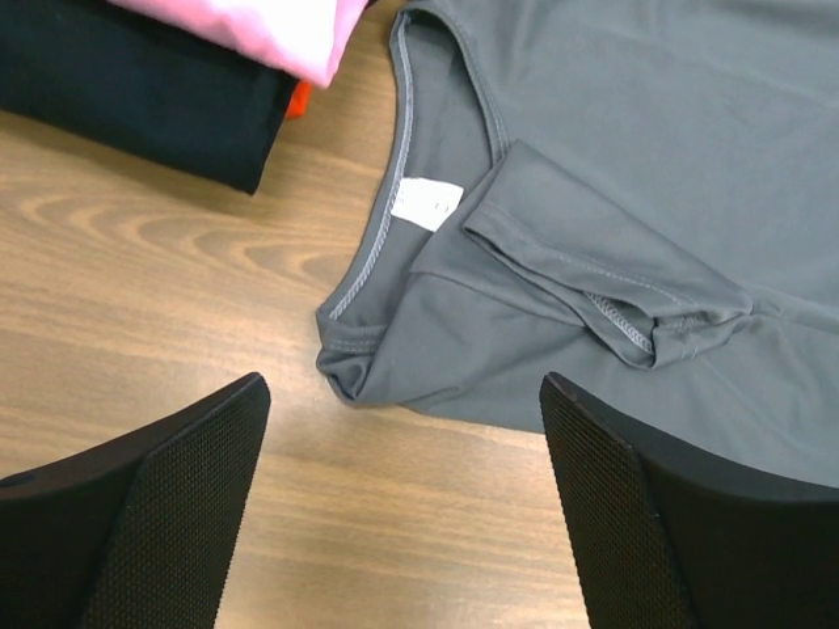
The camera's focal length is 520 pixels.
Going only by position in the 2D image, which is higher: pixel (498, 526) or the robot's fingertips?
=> the robot's fingertips
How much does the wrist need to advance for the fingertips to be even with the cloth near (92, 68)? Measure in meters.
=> 0.122
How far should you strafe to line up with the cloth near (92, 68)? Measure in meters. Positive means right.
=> -0.123
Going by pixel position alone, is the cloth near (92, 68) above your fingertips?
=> yes
